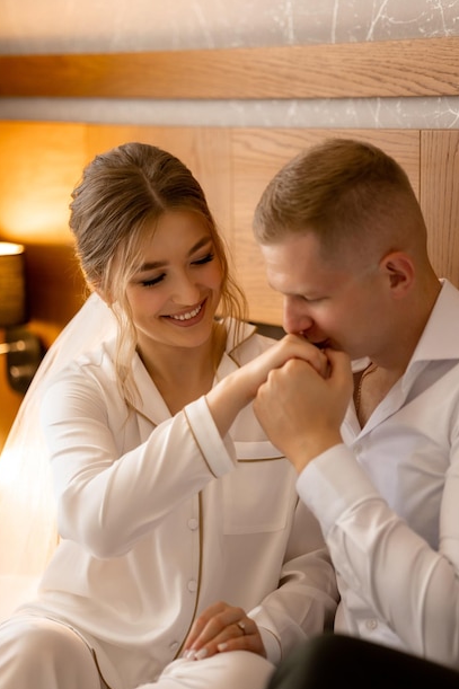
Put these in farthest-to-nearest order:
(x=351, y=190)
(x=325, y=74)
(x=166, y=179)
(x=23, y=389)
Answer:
(x=23, y=389), (x=325, y=74), (x=166, y=179), (x=351, y=190)

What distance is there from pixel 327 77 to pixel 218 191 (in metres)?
0.44

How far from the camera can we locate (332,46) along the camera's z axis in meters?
2.10

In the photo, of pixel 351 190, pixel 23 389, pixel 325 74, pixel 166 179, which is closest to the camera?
pixel 351 190

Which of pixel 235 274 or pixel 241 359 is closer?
pixel 241 359

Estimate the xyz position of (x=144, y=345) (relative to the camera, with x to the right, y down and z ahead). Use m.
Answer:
(-0.15, 0.00, 1.91)

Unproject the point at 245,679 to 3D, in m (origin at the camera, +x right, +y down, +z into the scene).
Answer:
(0.02, 0.47, 1.47)

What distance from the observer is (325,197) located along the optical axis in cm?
142

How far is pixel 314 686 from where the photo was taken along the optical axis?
3.21 feet

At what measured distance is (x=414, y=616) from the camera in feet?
4.13

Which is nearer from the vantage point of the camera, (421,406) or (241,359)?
(421,406)

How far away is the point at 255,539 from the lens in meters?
1.82

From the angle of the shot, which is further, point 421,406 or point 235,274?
point 235,274

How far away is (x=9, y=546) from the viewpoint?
2248mm

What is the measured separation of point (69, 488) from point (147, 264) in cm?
40

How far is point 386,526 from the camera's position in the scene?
1.28 meters

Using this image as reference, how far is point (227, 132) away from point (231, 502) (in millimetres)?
950

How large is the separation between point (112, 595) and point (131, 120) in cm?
141

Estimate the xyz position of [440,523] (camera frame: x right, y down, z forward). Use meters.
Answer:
(0.28, 0.24, 1.38)

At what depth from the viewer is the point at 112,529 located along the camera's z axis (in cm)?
158

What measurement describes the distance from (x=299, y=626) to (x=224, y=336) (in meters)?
0.57

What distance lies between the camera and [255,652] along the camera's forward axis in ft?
5.08

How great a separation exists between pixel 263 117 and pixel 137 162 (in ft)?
2.00
